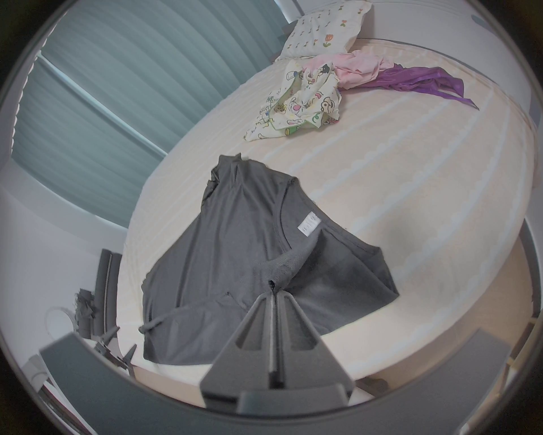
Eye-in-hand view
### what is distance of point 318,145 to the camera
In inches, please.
10.1 in.

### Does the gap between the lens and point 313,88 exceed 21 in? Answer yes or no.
No.

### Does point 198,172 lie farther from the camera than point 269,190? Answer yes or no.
Yes.

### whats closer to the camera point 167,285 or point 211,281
Point 211,281.

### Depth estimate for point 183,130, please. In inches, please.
47.5 in.

